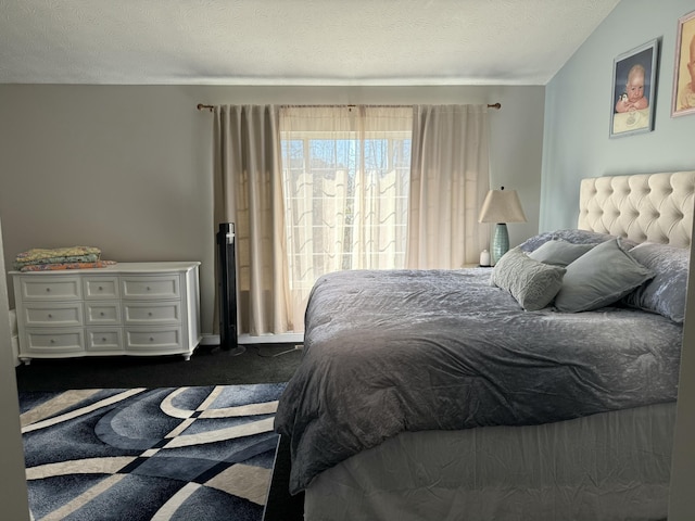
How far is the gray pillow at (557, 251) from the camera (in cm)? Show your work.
Edges: (527, 255), (595, 245)
True size: about 38.5 cm
Apparent size = sqrt((595 - 527)^2 + (255 - 245)^2) = 69 px
Focal length: about 490 px
Depth = focal length * true size / apparent size = 490 * 38.5 / 69 = 273.4 cm
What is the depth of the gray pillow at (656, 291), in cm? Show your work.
Edges: (670, 244), (670, 320)
True size: about 33.7 cm
Apparent size = 320 - 244 = 76 px
Depth = focal length * true size / apparent size = 490 * 33.7 / 76 = 217.3 cm
